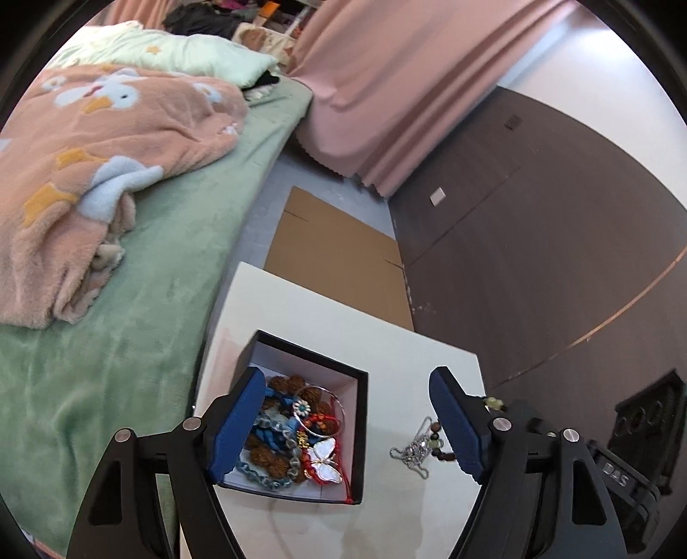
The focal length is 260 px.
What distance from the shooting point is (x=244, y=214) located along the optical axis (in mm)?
344

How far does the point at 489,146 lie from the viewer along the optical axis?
101.4 cm

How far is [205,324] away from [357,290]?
0.862m

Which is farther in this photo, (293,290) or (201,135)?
(201,135)

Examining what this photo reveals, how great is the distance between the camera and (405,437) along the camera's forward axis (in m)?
0.275

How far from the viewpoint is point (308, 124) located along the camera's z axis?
115.5 cm

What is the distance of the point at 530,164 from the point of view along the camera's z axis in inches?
30.81

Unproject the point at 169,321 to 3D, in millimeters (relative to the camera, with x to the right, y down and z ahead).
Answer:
(-158, 20, 199)

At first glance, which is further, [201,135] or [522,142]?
[522,142]

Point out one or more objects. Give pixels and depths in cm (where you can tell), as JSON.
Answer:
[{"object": "dark wall", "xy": [537, 258], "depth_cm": 69.9}, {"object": "green sheet", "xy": [129, 336], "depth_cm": 16.7}, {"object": "white butterfly charm", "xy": [323, 463], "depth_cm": 18.1}, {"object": "black jewelry box", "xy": [360, 430], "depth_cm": 19.1}, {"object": "white table", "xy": [301, 310], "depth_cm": 29.2}, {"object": "peach blanket", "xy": [86, 164]}]

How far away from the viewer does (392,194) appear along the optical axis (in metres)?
1.662

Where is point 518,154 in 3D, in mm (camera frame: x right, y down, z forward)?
(758, -635, 846)

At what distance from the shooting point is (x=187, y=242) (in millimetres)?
250

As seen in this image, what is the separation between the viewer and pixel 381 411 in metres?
0.278

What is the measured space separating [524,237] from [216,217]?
933 millimetres

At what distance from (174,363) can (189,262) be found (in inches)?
4.31

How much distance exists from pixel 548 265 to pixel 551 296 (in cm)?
10.7

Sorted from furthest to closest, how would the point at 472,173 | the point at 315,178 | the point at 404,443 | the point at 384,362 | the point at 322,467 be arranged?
the point at 315,178 → the point at 472,173 → the point at 384,362 → the point at 404,443 → the point at 322,467
